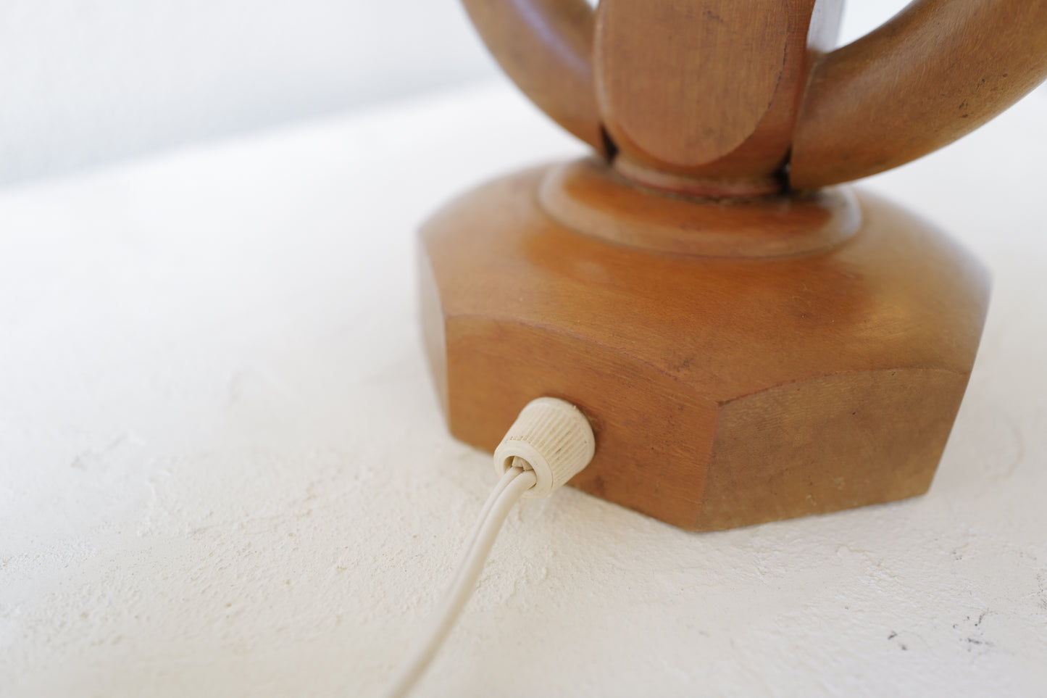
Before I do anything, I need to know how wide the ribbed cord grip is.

0.015 m

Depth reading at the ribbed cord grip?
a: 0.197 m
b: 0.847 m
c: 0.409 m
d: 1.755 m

a

